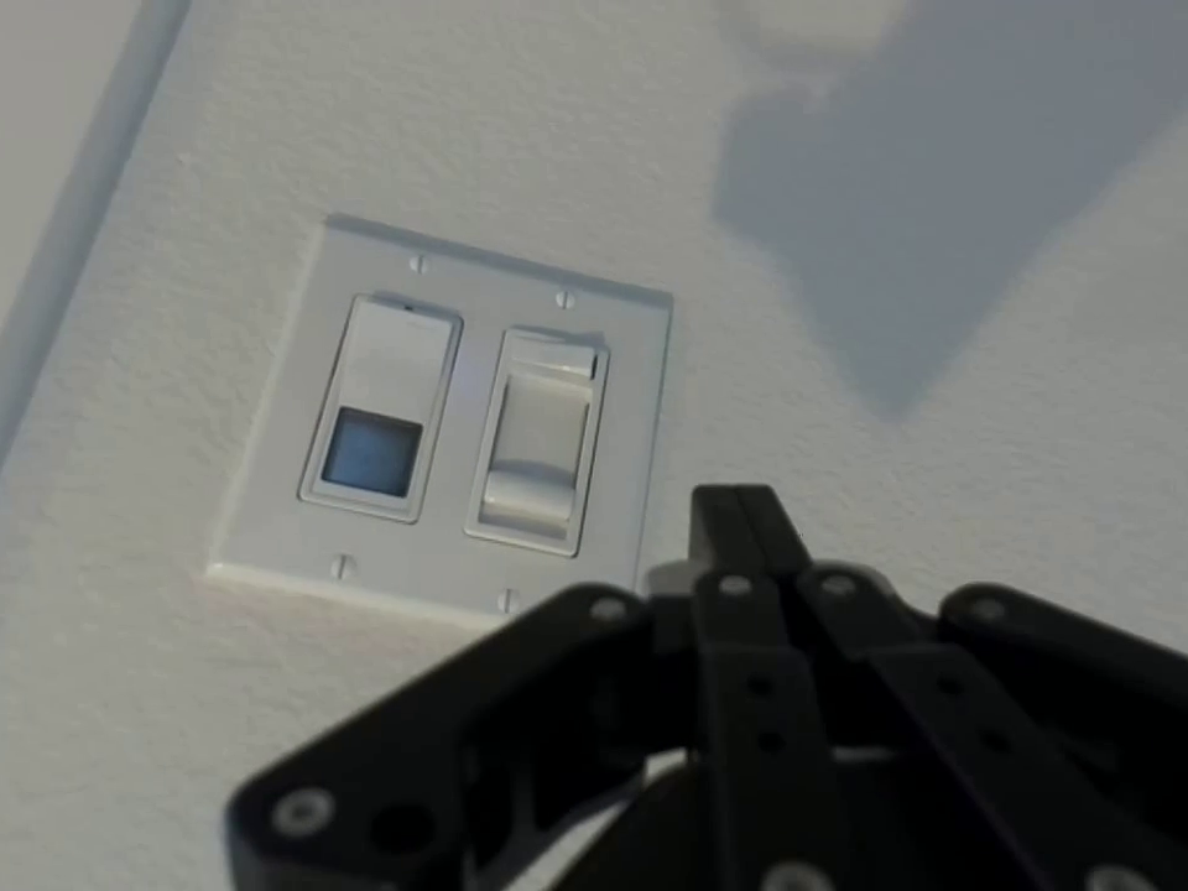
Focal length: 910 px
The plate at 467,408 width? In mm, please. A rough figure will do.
Approx. 115 millimeters

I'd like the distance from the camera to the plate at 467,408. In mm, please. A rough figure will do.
Approx. 267 millimeters

